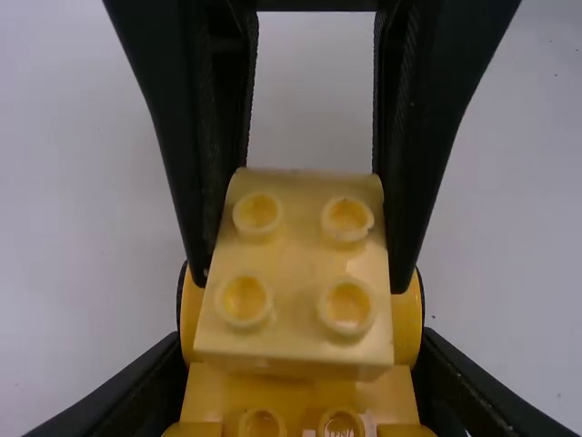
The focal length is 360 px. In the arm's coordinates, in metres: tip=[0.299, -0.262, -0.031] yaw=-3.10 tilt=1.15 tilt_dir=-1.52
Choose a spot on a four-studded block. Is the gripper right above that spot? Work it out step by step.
Four-studded block: at (296, 274)
Spot straight below the gripper: (300, 350)
Offset right in the picture ≈ 0.000 m
Offset up in the picture ≈ 0.002 m
Picture right, in the arm's axes = (cos(yaw), sin(yaw)) = (cos(-3.10), sin(-3.10)) = (-0.999, -0.042)
Picture up, in the arm's axes = (-sin(yaw), cos(yaw)) = (0.042, -0.999)
Move = offset right × picture right + offset up × picture up = 0.000 × (-0.999, -0.042) + 0.002 × (0.042, -0.999) = (0.000, -0.002) m
Target = tip + move = (0.299, -0.262) + (0.000, -0.002) = (0.299, -0.264) m
Length of the move = √(0.000² + (-0.002)²) = 0.002 m
Lined up (within 0.02 m)? 0.002 < 0.02, so yes
